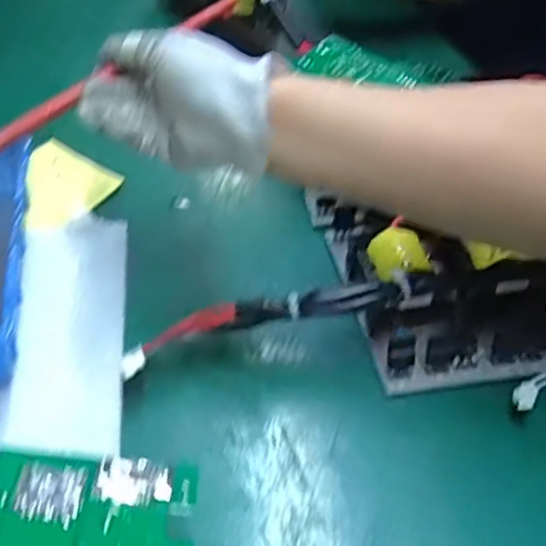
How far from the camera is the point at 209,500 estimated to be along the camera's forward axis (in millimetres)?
377

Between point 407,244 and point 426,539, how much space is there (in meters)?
0.164

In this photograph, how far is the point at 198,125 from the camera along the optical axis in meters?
0.373

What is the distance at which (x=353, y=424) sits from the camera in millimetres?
417

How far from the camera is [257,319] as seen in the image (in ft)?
1.382

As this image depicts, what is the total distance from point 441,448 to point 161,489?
168 millimetres

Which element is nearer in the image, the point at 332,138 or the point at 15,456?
the point at 15,456

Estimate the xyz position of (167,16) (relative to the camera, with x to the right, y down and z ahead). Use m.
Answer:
(-0.144, -0.351, 0.869)

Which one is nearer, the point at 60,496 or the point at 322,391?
the point at 60,496

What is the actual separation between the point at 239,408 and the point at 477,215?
17.9cm

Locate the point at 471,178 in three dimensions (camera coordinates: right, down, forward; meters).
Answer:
(0.099, -0.050, 0.358)

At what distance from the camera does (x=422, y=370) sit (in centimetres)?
43.5

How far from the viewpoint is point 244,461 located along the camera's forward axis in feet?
1.302

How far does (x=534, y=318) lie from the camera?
0.447 m

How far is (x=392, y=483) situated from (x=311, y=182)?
0.169 m

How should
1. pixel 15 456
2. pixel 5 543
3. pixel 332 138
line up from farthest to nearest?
pixel 332 138 > pixel 15 456 > pixel 5 543

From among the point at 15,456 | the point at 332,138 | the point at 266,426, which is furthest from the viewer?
the point at 266,426

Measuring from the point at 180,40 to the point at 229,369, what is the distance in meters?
0.210

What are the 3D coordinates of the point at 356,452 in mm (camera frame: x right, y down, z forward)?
(43, 98, 407)

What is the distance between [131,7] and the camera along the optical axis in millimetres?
850

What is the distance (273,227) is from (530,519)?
0.253m

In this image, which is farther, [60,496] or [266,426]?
[266,426]

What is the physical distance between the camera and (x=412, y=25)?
71.8cm
